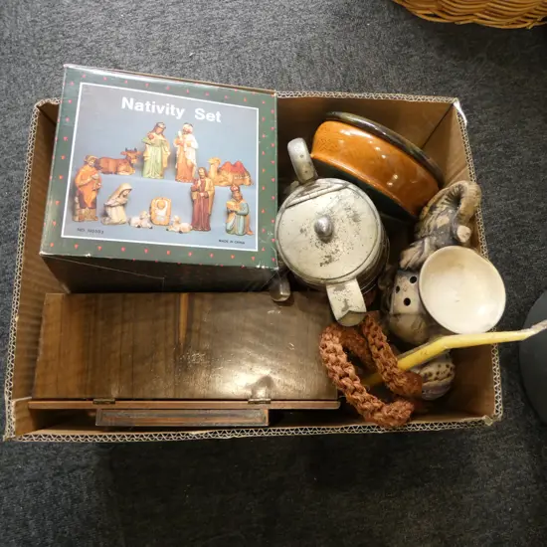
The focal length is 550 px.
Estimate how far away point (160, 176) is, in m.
0.450
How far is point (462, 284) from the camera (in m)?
0.455
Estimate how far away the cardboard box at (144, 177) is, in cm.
52.4
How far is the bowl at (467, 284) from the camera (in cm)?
47.2
